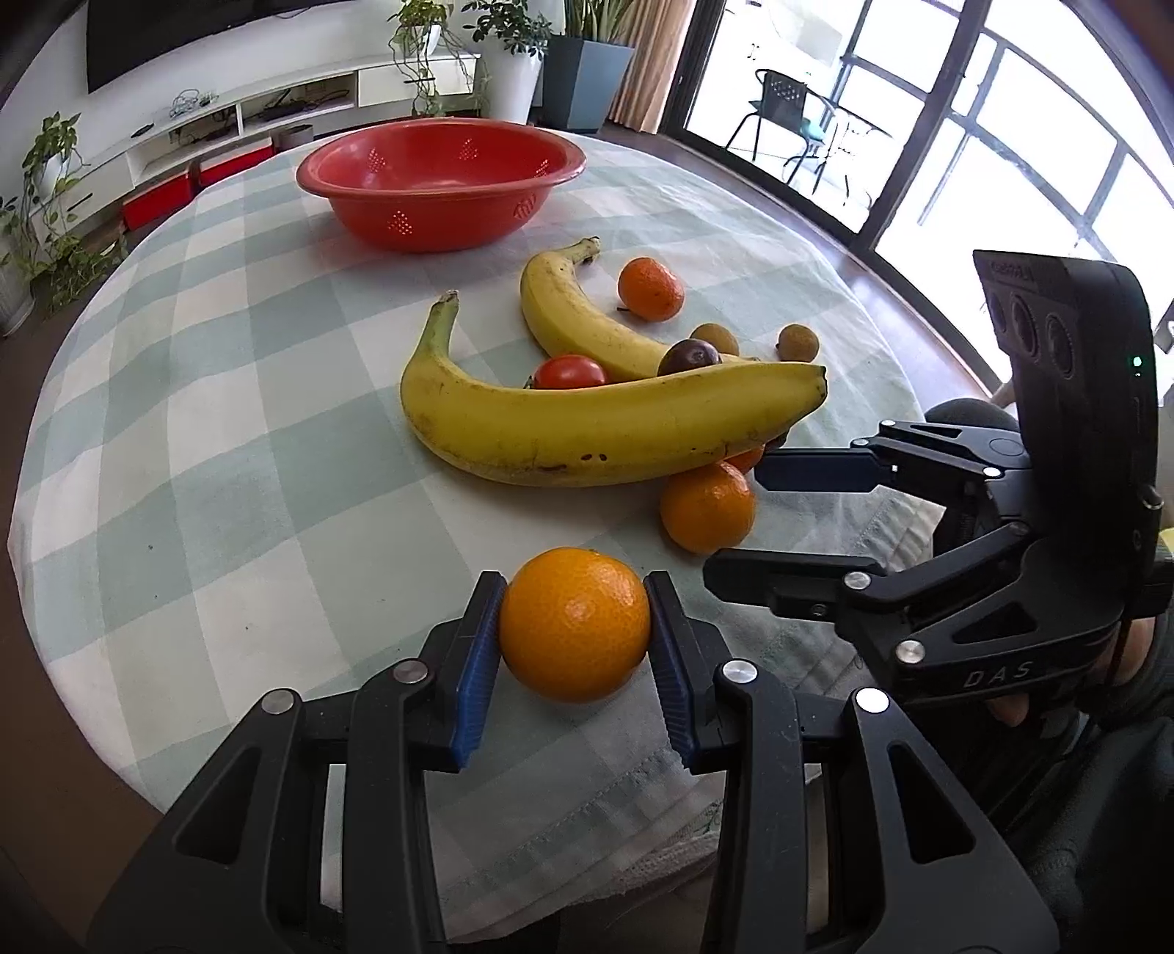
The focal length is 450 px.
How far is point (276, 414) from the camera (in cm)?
17.1
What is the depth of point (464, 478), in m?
0.173
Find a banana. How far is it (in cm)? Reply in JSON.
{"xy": [629, 432], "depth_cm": 14.1}
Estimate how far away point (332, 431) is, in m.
0.173
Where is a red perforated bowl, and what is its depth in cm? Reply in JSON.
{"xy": [454, 190], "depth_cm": 19.3}
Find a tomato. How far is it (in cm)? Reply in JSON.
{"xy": [572, 369], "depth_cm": 17.8}
